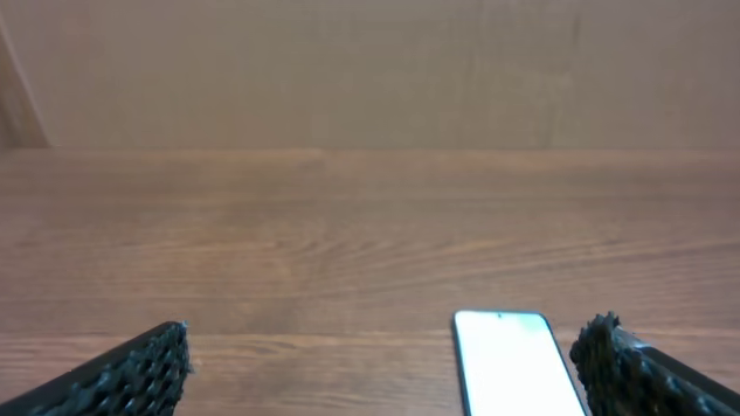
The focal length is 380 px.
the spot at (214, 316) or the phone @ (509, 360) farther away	the spot at (214, 316)
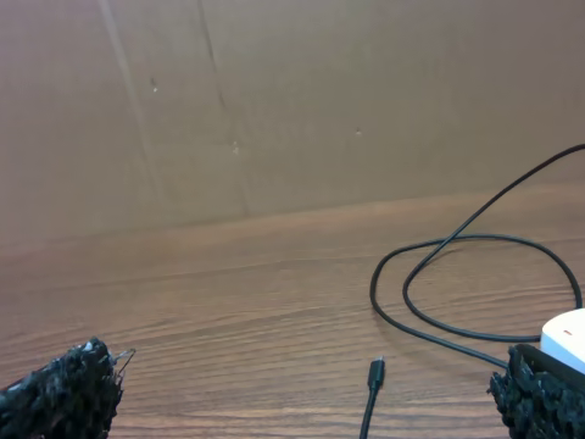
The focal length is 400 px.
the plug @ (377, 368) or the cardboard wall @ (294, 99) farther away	the cardboard wall
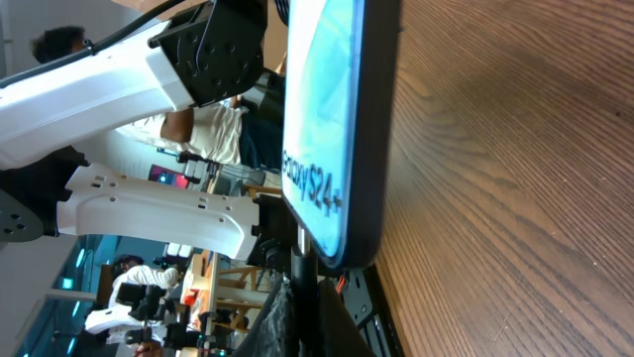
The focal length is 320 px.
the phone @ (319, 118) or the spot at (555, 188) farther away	the spot at (555, 188)
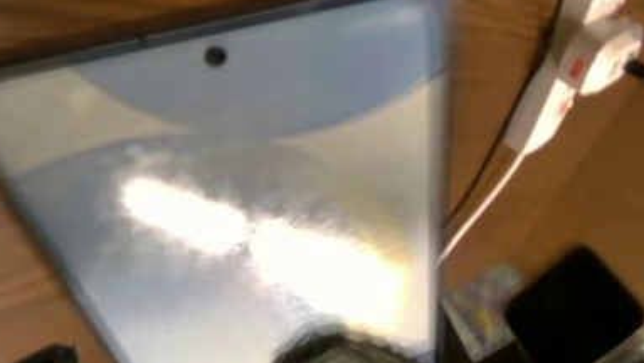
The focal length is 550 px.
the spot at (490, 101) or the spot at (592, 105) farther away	the spot at (592, 105)
